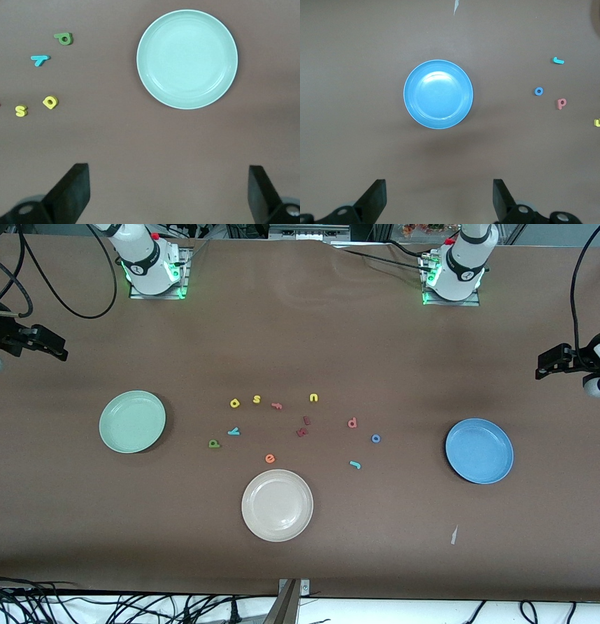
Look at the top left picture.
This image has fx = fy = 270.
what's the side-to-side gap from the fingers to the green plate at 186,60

From here, 0.9 centimetres to the right.

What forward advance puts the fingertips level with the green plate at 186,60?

The green plate at 186,60 is 39.5 centimetres ahead.

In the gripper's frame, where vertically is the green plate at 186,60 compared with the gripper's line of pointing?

Roughly 4.0 centimetres up.

